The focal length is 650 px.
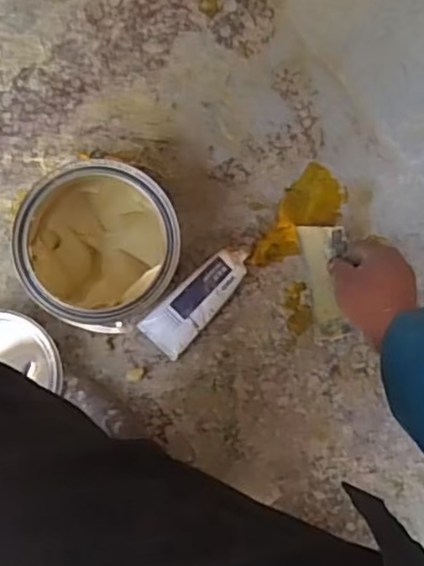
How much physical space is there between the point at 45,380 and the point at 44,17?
0.41m

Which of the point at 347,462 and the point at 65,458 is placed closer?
the point at 65,458

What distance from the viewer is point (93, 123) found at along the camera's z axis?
0.75 metres

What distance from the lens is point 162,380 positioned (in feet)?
2.43

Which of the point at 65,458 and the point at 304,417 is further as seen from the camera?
the point at 304,417

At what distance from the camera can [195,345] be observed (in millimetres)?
744

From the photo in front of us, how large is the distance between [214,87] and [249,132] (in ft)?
0.22

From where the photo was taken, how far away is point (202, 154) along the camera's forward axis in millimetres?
754

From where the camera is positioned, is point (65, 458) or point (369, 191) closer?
point (65, 458)

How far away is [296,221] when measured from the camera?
0.76 m

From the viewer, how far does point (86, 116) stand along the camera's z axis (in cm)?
74.6

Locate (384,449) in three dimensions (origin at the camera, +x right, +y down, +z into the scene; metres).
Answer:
(0.203, 0.194, 0.757)

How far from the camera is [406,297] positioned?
624mm

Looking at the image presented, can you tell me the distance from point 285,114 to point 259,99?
3.7 centimetres

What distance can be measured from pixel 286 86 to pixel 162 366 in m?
0.36

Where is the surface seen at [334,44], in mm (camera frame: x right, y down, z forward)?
(149, -288, 775)

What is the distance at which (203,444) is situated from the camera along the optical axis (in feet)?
2.43

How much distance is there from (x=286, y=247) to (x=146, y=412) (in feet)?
0.82

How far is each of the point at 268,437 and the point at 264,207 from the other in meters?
0.27

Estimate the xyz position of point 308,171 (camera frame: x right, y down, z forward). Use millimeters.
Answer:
(116, -133, 766)

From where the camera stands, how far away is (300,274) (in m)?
0.76
